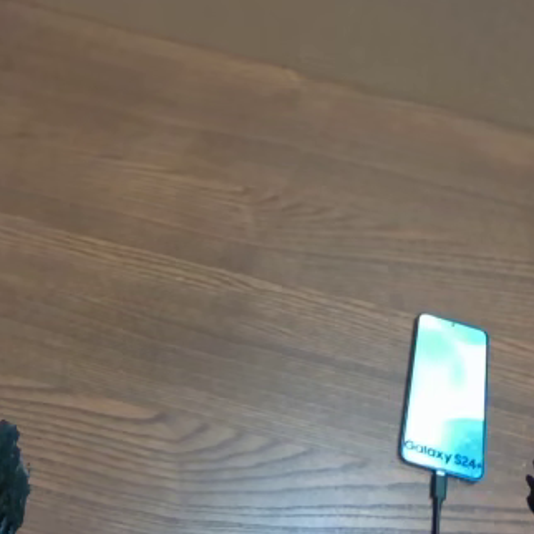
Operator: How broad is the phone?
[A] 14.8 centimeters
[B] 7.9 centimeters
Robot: B
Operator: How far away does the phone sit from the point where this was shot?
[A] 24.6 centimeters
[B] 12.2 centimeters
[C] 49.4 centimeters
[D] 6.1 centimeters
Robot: C
